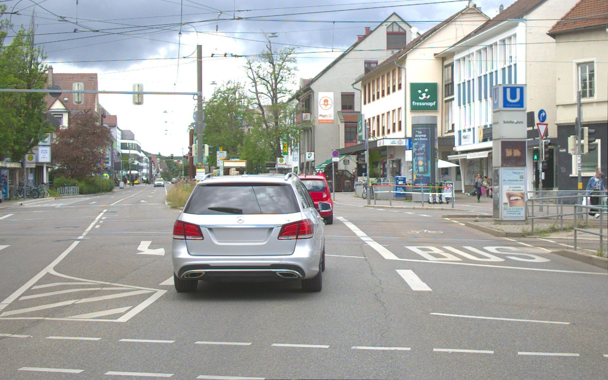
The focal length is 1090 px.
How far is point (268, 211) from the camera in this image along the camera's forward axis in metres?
12.2

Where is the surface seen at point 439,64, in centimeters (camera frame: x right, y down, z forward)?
(984, -861, 7752)

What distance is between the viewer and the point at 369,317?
11282 millimetres

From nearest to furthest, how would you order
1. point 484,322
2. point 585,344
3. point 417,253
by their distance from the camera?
point 585,344, point 484,322, point 417,253

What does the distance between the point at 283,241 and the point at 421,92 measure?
65992 mm

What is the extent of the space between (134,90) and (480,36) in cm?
2490

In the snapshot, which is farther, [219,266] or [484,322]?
[219,266]

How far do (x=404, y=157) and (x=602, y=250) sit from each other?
58.0 m

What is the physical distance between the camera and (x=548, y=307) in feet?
40.5

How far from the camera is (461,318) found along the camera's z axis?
11.3 metres

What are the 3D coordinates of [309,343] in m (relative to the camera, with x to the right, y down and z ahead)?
(0.06, 1.41, 9.81)

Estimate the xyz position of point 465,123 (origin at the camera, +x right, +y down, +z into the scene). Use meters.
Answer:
(11.15, -4.29, 74.09)

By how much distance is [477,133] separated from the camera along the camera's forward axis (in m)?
71.5

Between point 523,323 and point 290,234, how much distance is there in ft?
8.80

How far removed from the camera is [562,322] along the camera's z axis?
11.1 m

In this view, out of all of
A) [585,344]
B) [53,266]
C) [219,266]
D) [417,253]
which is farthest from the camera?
[417,253]

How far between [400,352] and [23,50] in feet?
206

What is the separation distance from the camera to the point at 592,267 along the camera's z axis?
699 inches

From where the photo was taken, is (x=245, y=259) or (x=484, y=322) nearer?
(x=484, y=322)

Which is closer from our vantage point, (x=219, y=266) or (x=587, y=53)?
(x=219, y=266)

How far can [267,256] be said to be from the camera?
12196mm

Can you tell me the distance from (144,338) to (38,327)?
1.25 meters

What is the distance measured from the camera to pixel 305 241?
1227 centimetres
